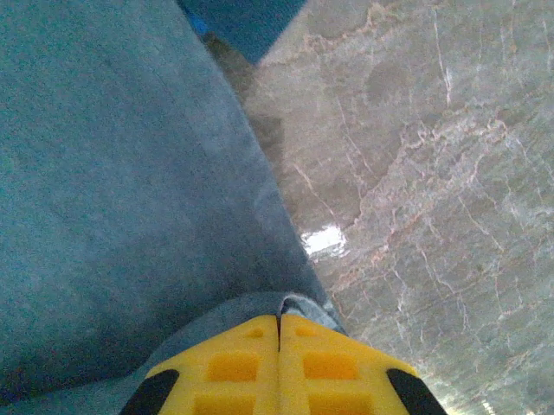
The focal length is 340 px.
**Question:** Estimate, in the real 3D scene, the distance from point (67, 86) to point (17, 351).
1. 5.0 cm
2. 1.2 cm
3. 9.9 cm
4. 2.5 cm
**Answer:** 3

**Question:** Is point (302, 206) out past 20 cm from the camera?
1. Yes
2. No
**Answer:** 2

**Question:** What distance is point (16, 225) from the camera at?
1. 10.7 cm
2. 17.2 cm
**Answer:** 1

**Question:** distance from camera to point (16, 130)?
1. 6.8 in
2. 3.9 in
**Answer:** 2

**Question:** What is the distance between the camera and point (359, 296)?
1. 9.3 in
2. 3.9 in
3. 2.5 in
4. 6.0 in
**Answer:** 4

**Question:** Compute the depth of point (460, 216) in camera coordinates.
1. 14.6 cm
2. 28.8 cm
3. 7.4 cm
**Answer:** 1

